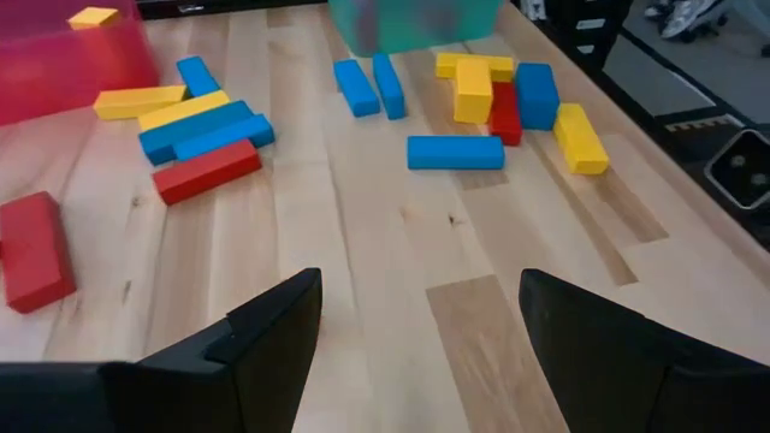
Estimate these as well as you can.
<question>Is the gap between the fingertips and the blue block at [439, 152] smaller than 10 inches? (Y/N)</question>
<answer>Y.</answer>
<question>What's the hand-relative offset to the yellow block at [584, 152]? (Unit: inches)</question>
<answer>5.5 inches right; 0.1 inches up; 8.0 inches forward.</answer>
<question>Tell me the distance from the camera to the red block at [33, 238]. (Unit: inches)</question>
<answer>9.8 inches.</answer>
<question>For alignment with the red block at [33, 238], what lateral step should the arm take? (Unit: inches)</question>
<answer>9.4 inches left.</answer>
